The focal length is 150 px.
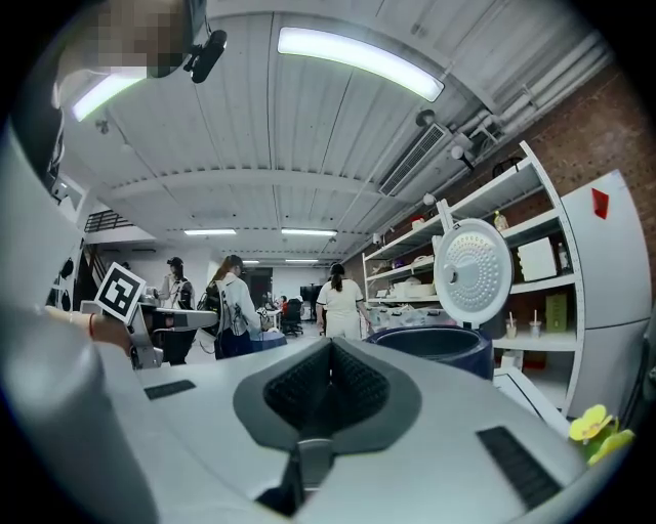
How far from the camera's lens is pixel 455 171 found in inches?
60.56

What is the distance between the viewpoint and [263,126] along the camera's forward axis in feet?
4.22

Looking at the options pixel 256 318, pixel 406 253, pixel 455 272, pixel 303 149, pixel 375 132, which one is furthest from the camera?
pixel 406 253

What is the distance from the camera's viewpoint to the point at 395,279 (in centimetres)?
298.5

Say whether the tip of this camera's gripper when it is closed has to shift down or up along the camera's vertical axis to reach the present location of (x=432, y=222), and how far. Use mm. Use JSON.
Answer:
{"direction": "up", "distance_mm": 503}

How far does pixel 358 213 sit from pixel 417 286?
2.14 m

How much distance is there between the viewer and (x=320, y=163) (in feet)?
6.31

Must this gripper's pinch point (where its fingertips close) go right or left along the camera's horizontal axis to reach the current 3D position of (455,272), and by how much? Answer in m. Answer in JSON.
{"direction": "right", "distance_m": 0.360}

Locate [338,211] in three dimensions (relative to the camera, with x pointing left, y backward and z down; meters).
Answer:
(-0.143, -3.195, -1.097)

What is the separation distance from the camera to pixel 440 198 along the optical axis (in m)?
1.97

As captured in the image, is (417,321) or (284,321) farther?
(284,321)

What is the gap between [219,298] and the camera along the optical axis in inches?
42.06

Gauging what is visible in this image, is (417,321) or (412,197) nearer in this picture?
(417,321)

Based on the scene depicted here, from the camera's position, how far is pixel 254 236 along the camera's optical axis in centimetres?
409.2

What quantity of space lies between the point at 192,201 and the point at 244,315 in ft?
8.91

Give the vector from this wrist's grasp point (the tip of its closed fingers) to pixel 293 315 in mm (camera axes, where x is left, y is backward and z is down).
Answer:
(1156, -4379, 1556)

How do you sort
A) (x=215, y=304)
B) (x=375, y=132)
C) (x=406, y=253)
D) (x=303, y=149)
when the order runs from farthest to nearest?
1. (x=406, y=253)
2. (x=303, y=149)
3. (x=375, y=132)
4. (x=215, y=304)

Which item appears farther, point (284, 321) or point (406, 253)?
point (284, 321)

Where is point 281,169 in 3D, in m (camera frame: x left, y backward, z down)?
(0.728, -1.972, -1.347)

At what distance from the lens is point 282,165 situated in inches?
74.72

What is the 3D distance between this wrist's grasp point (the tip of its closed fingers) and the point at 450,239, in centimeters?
47.1

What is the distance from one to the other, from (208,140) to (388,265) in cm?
353.6

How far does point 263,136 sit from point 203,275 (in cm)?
465.4

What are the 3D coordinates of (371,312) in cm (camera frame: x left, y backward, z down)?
(-69.3, -260.4, 87.8)

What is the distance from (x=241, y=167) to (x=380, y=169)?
6.622ft

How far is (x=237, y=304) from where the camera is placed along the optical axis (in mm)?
1168

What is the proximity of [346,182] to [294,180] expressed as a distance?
78.7 cm
